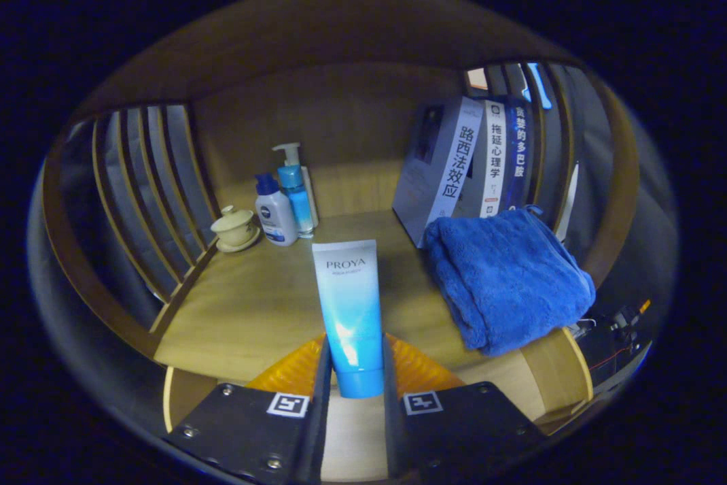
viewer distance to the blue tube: 12 cm
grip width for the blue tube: 3 cm
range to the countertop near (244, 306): 25 cm
